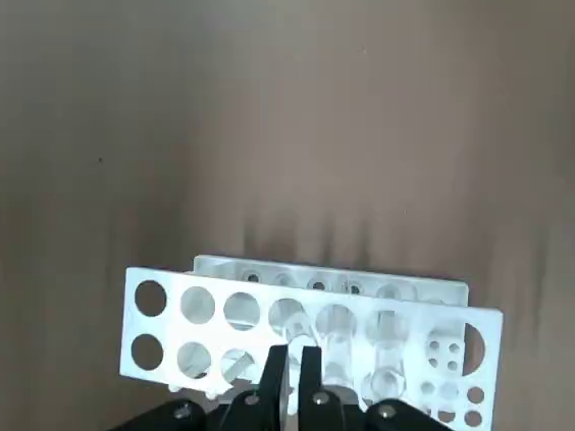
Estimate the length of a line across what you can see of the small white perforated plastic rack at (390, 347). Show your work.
Physical span ≈ 21.7 cm
Edges: (124, 310), (496, 365)
Apparent span = sqrt((496 - 124)^2 + (365 - 310)^2) = 376 px
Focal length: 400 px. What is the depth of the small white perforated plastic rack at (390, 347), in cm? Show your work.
Depth = focal length * physical span / apparent span = 400 * 21.7 / 376 = 23.1 cm
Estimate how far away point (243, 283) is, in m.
0.228
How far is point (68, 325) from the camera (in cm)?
36.2
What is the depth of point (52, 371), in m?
0.366
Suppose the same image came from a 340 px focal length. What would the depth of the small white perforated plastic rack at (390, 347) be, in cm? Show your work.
Depth = focal length * physical span / apparent span = 340 * 21.7 / 376 = 19.6 cm
